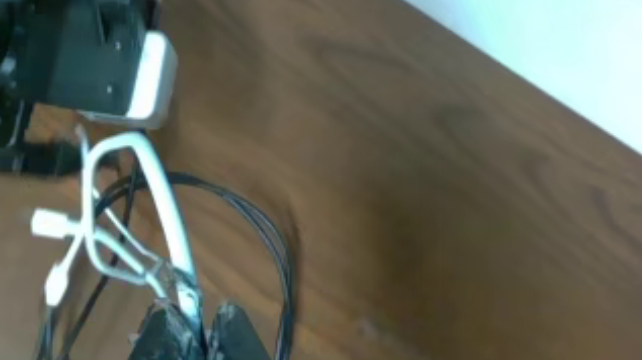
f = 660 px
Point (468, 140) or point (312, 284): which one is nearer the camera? In the comparison between point (468, 140) and point (312, 284), the closer to the camera is point (312, 284).
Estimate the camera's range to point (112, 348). In this image, the depth of point (112, 348) is roughly 470 mm.
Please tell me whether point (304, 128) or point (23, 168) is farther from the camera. Of the pair point (304, 128) and point (23, 168), the one farther out is point (304, 128).
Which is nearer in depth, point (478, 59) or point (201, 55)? Of the two, point (478, 59) and point (201, 55), the one nearest the camera is point (201, 55).
